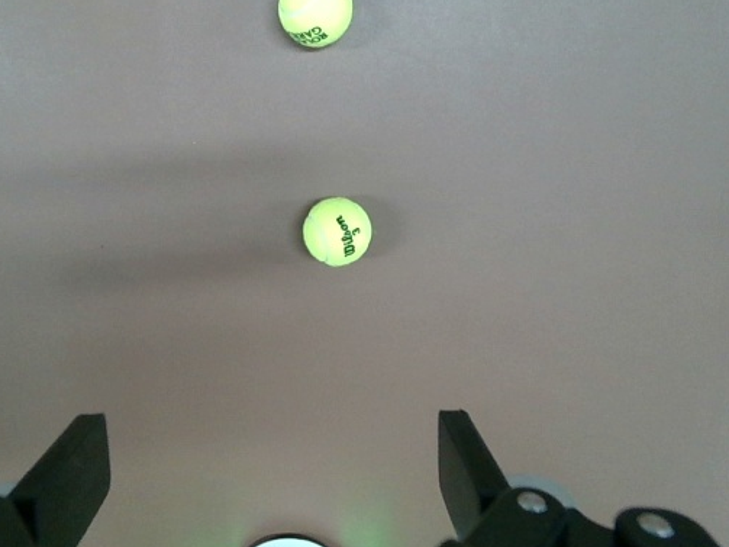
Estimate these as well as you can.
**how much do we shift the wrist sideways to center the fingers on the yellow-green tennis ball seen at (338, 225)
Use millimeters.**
right: 41 millimetres

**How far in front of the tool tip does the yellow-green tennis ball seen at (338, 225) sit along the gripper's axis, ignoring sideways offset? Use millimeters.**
378 millimetres

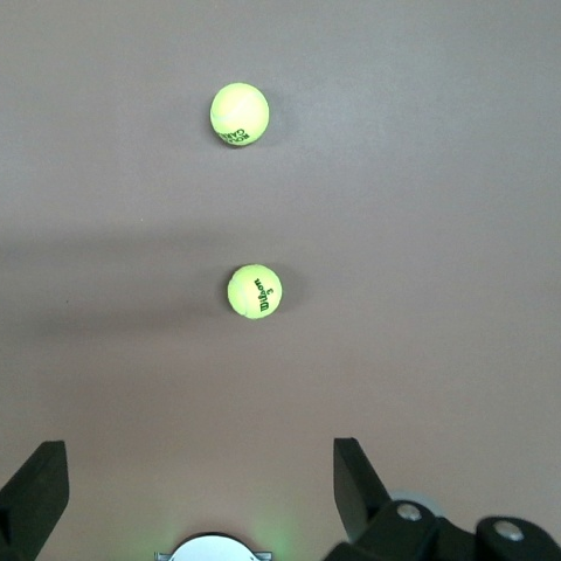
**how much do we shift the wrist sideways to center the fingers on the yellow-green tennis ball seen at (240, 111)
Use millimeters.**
right: 25 millimetres

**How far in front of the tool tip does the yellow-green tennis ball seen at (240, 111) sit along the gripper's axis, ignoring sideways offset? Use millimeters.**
362 millimetres

